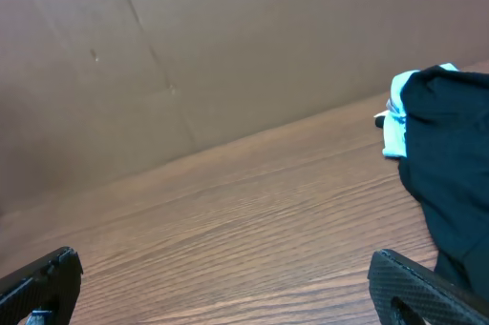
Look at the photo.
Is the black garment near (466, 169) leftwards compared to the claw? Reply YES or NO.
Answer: NO
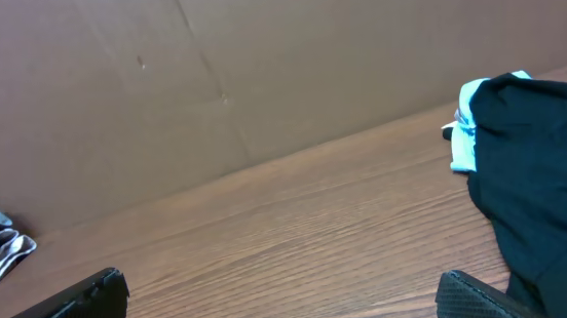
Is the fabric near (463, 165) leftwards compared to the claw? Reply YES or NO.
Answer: NO
